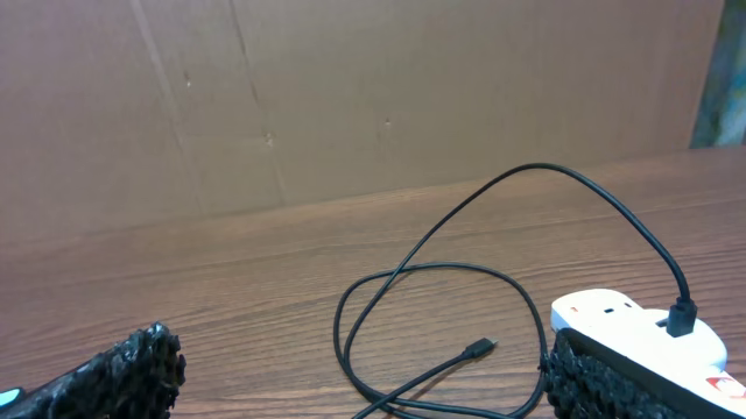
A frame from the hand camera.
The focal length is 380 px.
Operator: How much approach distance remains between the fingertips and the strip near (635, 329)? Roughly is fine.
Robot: 12 cm
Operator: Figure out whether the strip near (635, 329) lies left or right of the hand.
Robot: right
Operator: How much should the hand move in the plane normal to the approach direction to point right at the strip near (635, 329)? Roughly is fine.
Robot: 17 cm to the right, then 10 cm down
